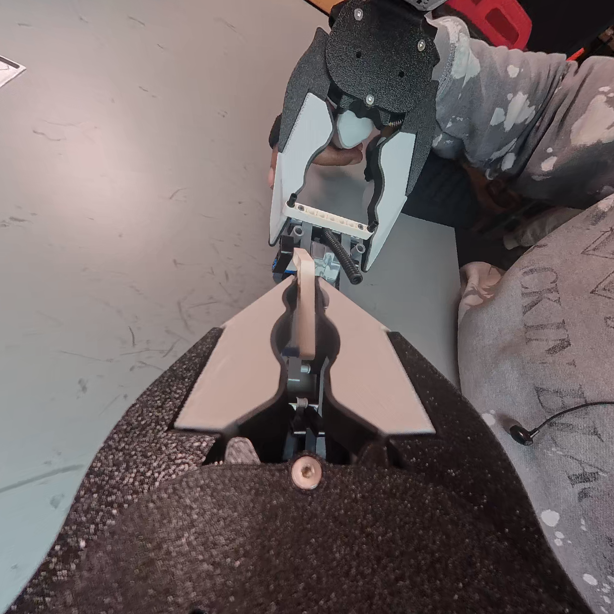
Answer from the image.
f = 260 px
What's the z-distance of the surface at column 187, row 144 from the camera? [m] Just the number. 0.24
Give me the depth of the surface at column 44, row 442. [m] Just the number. 0.14
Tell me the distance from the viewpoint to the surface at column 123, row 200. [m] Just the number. 0.20
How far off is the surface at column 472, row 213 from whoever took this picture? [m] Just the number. 0.36
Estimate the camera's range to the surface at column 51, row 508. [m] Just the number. 0.13
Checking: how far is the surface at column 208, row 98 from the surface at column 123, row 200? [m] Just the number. 0.16
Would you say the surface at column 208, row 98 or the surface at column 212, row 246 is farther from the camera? surface at column 208, row 98
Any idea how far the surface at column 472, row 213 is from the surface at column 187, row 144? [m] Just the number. 0.37
